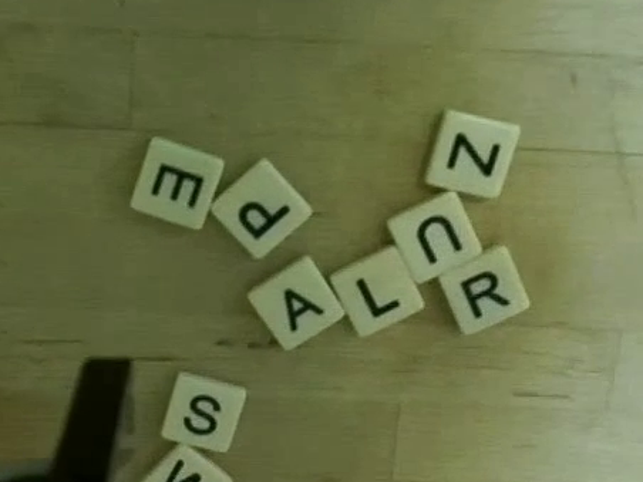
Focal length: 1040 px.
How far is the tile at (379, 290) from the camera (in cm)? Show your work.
Actual size ≈ 1.9 cm
Opposite edges: (344, 308), (410, 275)
Size in the image = √((410 − 344)² + (308 − 275)²) = 74 px
Distance from the camera = focal length × actual size / size in the image = 1040 × 1.9 / 74 = 26.7 cm
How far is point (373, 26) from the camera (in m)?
0.248
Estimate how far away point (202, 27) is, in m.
0.247
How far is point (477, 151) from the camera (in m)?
0.253
